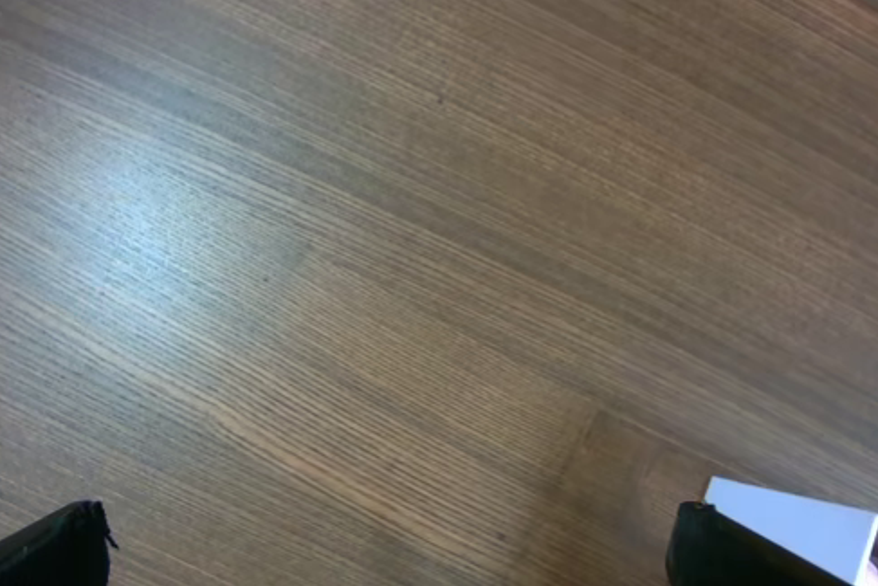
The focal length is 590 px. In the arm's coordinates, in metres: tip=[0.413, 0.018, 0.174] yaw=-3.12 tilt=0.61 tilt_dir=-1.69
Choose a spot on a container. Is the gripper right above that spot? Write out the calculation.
Container: at (795, 521)
Going straight down, the gripper lands at: (354, 451)
Error right in the image ≈ 0.175 m
Error up in the image ≈ -0.024 m
Image right, in the arm's axes = (cos(yaw), sin(yaw)) = (cos(-3.12), sin(-3.12)) = (-1.000, -0.022)
Image up, in the arm's axes = (-sin(yaw), cos(yaw)) = (0.022, -1.000)
Move = error right · image right + error up · image up = 0.175 · (-1.000, -0.022) + (-0.024) · (0.022, -1.000) = (-0.176, 0.020) m
Goal = tip + move = (0.413, 0.018) + (-0.176, 0.020) = (0.237, 0.038) m
Length of the move = √((-0.176)² + 0.020²) = 0.177 m
Lined up (within 0.02 m)? 0.177 ≥ 0.02, so no
